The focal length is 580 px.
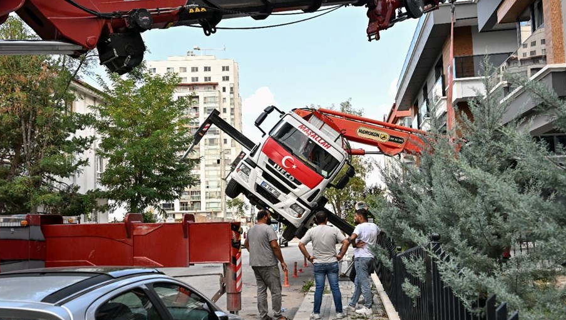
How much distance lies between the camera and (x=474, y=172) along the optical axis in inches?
141

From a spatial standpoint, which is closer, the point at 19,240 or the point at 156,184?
the point at 19,240

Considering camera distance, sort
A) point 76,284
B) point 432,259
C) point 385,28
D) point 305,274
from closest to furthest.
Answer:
point 76,284
point 432,259
point 385,28
point 305,274

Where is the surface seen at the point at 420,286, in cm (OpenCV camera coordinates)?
(156, 144, 663)

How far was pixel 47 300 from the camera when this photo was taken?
313 centimetres

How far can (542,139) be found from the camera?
3329 mm

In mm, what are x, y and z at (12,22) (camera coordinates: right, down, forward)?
(-10853, -5506, 23172)

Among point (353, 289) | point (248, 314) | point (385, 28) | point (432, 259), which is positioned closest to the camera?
point (432, 259)

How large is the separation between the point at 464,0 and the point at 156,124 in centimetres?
1383

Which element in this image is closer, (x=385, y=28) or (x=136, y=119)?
(x=385, y=28)

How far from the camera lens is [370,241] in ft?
34.6

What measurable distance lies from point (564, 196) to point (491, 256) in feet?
7.23

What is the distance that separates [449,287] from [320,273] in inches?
222

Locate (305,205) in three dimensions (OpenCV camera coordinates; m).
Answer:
(0.58, 1.18, 14.96)

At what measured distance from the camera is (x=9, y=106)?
2498 cm

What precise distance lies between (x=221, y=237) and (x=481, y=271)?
413cm

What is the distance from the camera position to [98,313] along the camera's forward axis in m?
3.28

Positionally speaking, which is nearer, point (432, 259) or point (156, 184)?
point (432, 259)

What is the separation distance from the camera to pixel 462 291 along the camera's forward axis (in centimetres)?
394

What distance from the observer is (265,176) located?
15.1m

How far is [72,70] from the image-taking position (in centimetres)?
2762

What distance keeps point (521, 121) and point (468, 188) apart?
996mm

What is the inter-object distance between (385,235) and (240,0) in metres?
6.36
